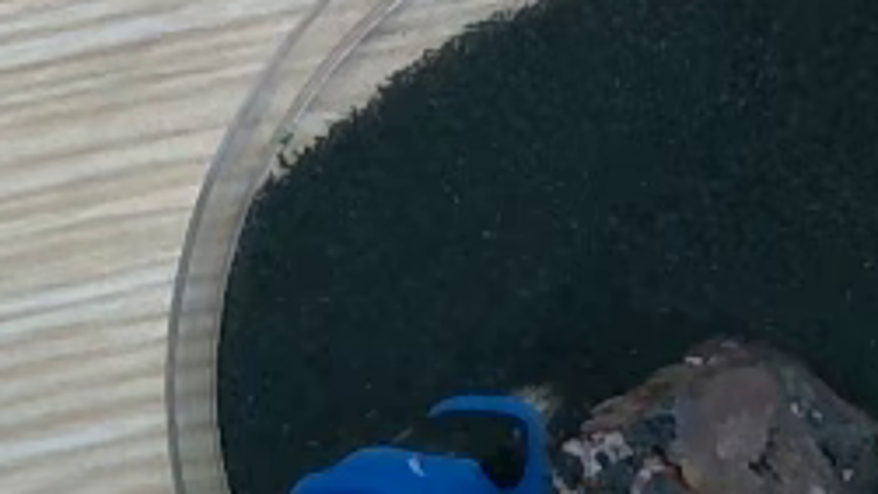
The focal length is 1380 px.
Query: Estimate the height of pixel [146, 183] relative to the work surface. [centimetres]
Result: Its height is 0.0 centimetres.
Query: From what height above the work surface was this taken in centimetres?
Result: It's 13.2 centimetres up.
